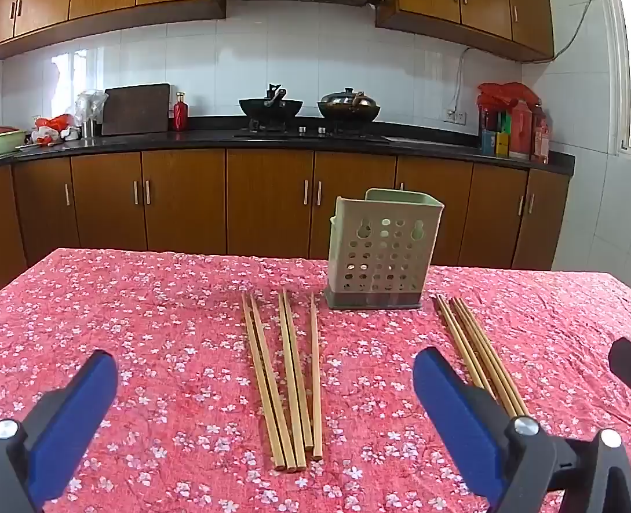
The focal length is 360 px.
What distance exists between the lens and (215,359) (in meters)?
0.342

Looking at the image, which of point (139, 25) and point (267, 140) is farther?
point (139, 25)

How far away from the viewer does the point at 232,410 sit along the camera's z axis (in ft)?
0.918

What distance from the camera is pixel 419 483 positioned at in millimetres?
221

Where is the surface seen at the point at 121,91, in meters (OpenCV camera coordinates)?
(-1.116, -0.992, 1.721)

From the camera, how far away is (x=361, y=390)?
1.050 feet

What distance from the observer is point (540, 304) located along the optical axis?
512mm

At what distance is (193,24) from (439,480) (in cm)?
228.3

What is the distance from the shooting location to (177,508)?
0.596 ft

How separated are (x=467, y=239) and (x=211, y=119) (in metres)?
1.589

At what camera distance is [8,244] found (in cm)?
131.8

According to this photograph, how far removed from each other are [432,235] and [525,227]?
5.685 feet

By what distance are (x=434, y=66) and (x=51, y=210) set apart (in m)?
2.384

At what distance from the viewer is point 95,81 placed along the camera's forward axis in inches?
67.69

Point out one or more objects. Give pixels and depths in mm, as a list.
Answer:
- table [165,294]: 454 mm

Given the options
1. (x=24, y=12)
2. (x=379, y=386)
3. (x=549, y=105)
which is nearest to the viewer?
(x=379, y=386)

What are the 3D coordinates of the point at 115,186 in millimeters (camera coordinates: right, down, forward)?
(-914, -328, 1438)

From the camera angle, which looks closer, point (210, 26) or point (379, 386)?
point (379, 386)
